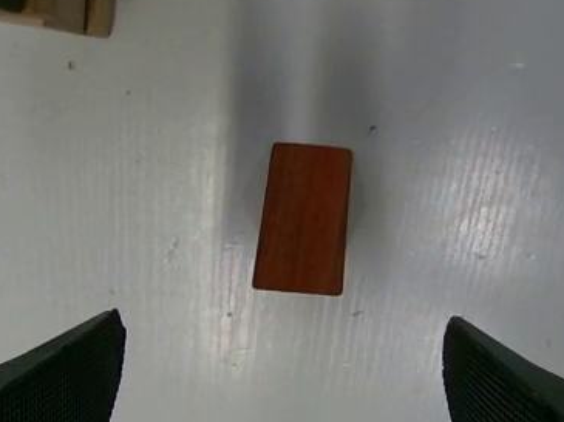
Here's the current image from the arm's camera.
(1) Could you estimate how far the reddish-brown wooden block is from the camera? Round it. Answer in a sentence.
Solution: It's 21 centimeters away.
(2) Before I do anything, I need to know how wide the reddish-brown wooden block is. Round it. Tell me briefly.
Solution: Roughly 3 centimeters.
